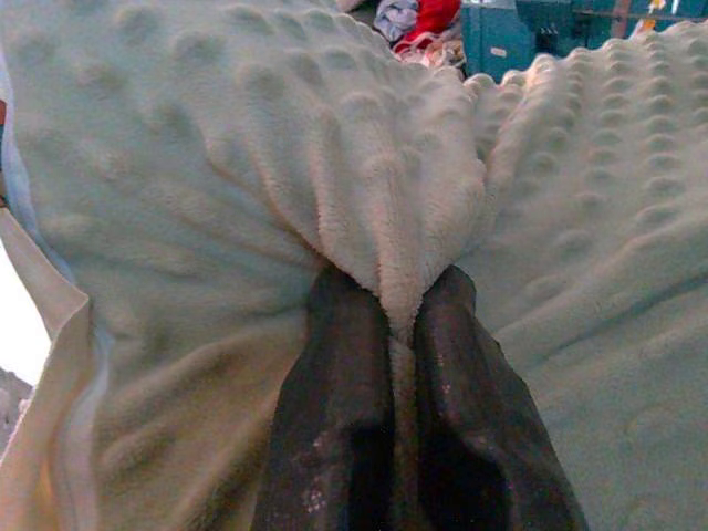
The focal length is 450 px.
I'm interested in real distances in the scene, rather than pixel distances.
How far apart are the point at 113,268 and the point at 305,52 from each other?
6.5cm

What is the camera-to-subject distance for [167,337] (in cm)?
9.0

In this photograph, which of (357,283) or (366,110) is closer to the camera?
(357,283)

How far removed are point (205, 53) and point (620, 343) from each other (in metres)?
0.109

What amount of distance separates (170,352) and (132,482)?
0.024 metres

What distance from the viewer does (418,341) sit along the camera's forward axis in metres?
0.072

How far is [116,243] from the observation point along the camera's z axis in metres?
0.091

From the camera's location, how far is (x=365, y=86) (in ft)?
0.372

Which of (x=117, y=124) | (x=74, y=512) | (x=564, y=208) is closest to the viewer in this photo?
(x=74, y=512)

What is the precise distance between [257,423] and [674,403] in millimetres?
82

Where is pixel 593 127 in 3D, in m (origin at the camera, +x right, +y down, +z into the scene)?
(0.075, -0.045, 0.145)

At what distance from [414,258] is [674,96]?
134 mm

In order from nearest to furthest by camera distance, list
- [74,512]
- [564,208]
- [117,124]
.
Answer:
[74,512], [117,124], [564,208]

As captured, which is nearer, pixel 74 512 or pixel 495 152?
pixel 74 512

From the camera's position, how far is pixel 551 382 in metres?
0.091

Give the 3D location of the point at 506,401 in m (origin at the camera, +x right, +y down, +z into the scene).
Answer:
(0.020, 0.019, 0.063)

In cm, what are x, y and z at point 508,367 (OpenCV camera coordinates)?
(2.3, 1.5, 6.9)

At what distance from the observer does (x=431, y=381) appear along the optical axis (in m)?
0.065

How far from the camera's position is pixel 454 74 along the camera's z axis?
149 millimetres

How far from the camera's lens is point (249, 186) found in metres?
0.092

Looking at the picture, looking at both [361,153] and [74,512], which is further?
[361,153]

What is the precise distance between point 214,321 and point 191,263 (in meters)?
0.013

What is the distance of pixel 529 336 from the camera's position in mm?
96
